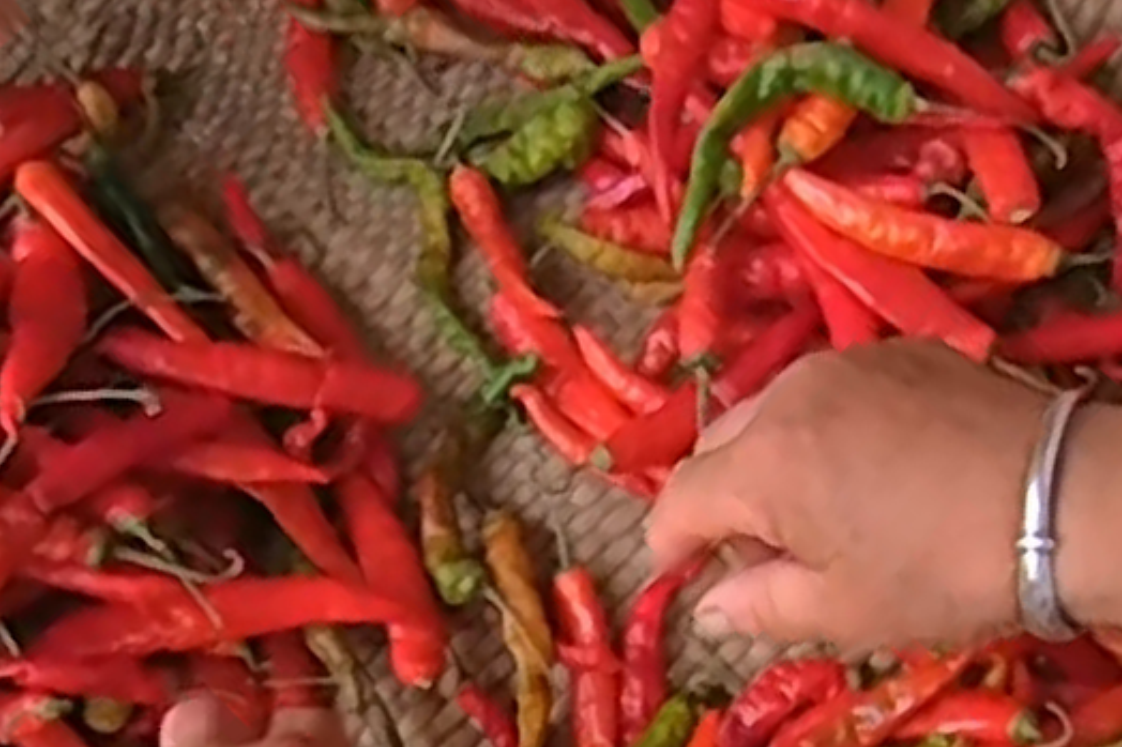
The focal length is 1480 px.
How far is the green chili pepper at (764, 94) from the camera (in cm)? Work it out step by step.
Edges: (670, 252), (916, 91)
Physical size ~ 9.1 cm
Size in the image = sqrt((916 - 670)**2 + (252 - 91)**2) = 294 px
Depth = focal length * physical size / size in the image = 1480 * 9.1 / 294 = 45.8 cm
